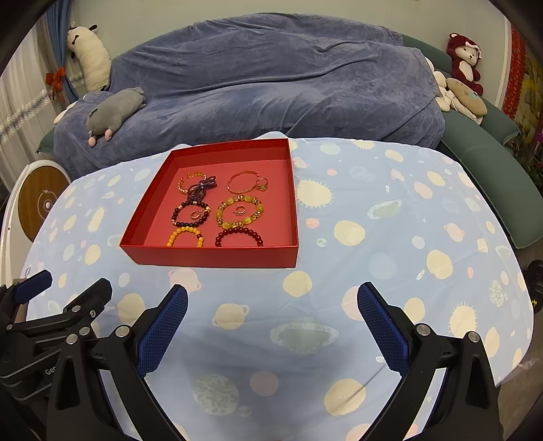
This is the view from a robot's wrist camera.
The segment joining point <174, 94> and the planet-print cloth @ <373, 237> has a length of 1.34 m.
In this image, point <180, 100> is behind point <155, 321> by roughly 0.88 m.
The camera's distance to the planet-print cloth @ <373, 237> comes out to 0.28 m.
Point <155, 321> and point <151, 134> are 0.99 m apart.
The estimated depth of point <381, 198> from the camera is 0.33 m.
In this image, the depth of point <151, 134> is roughly 0.78 m.
